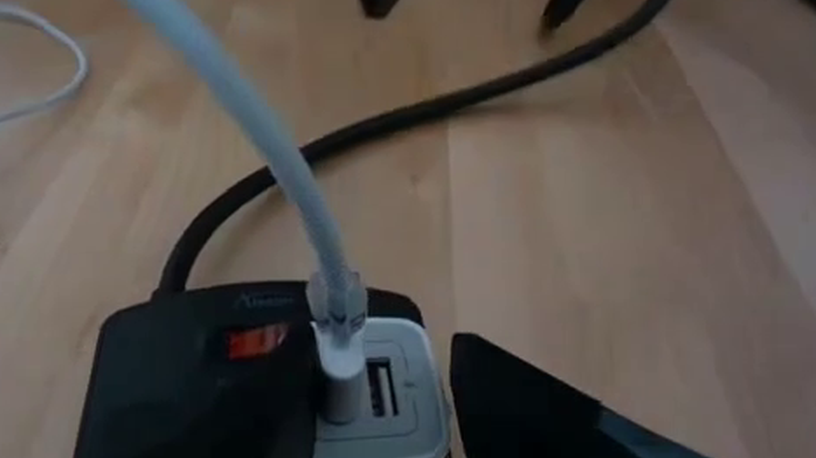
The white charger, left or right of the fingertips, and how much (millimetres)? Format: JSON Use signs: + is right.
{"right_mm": -2}

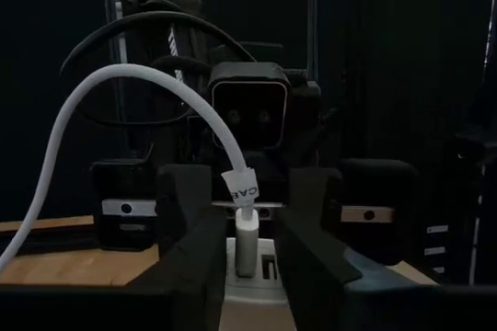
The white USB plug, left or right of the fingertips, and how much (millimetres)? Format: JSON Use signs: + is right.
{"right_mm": -2}

